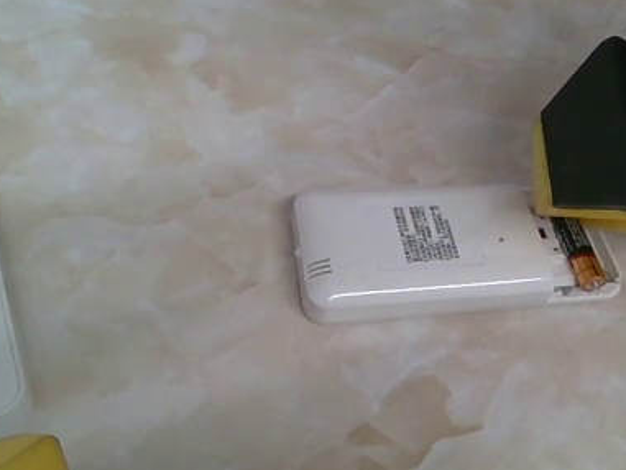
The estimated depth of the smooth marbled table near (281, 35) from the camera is 33 cm.
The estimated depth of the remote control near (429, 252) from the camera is 24 cm.
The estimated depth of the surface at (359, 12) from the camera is 35 cm.
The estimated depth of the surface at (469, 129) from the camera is 30 cm.
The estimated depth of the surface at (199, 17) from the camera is 33 cm.
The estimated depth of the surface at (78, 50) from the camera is 31 cm.
